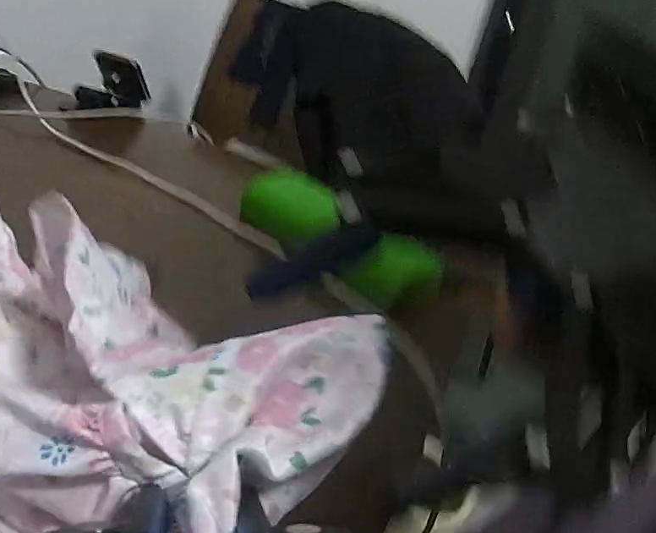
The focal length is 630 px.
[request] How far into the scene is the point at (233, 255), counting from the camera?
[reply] 40.9 centimetres
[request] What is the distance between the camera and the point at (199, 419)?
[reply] 15.9 centimetres
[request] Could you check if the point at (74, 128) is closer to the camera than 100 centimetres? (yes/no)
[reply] Yes
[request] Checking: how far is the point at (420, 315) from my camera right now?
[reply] 42.8 centimetres
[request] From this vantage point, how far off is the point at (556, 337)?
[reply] 19.2 centimetres
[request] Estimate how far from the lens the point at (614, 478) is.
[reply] 15.7 centimetres
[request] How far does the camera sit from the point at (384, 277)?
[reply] 41.8 centimetres
